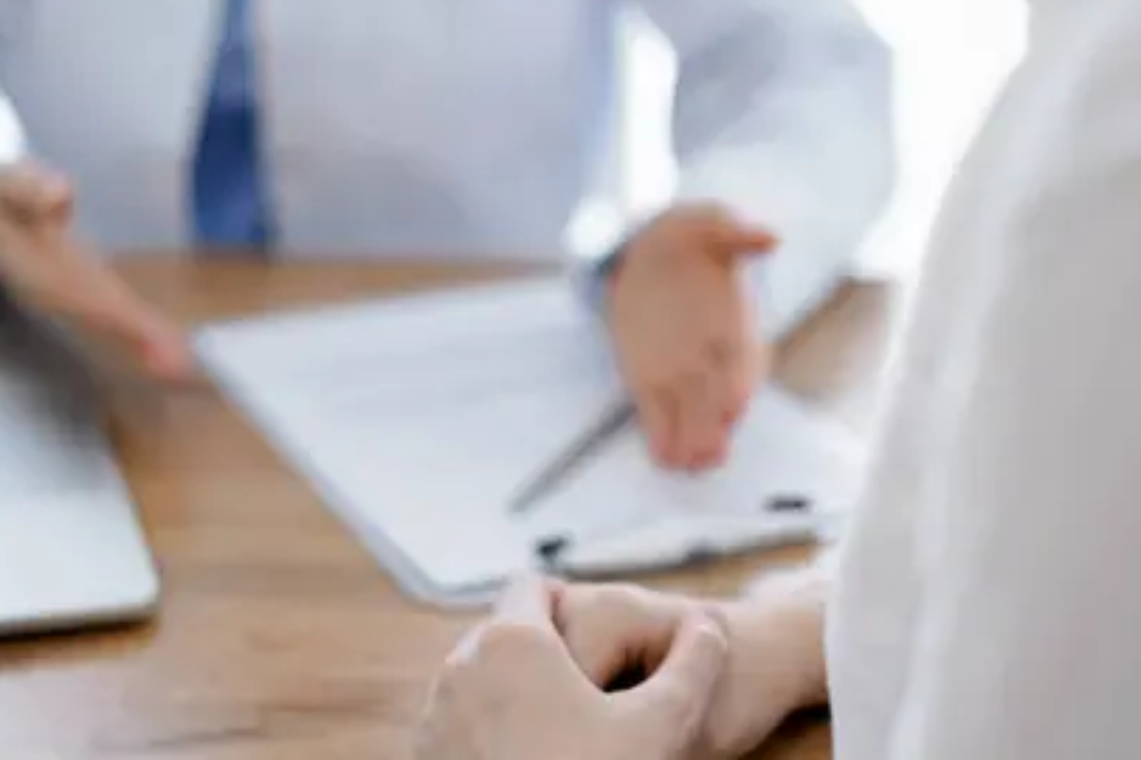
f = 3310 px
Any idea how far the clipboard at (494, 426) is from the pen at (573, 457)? Approximately 0.06m
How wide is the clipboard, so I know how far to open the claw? Approximately 0.19m
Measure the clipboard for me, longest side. Approximately 0.38m
